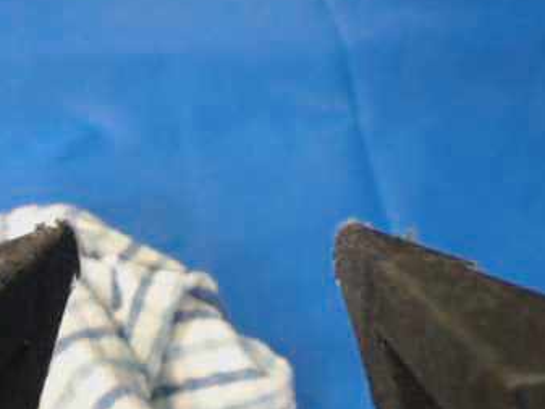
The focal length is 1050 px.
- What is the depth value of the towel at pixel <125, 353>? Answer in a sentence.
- The image puts the towel at pixel <125, 353> at a depth of 0.39 m.
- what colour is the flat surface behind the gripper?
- Bright blue
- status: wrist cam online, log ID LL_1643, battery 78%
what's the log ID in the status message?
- LL_1643
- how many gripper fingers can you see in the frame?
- There are two gripper fingers in view.
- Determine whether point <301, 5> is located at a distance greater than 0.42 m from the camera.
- Yes.
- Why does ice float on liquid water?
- Ice is less dense than liquid water because water expands as it freezes.
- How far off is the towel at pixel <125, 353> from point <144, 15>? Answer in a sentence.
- The distance from point <144, 15> to the towel at pixel <125, 353> is 0.24 m.
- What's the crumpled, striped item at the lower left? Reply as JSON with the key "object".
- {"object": "cloth"}
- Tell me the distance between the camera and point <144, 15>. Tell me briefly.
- In camera coordinates, point <144, 15> has a depth of 0.57 m.
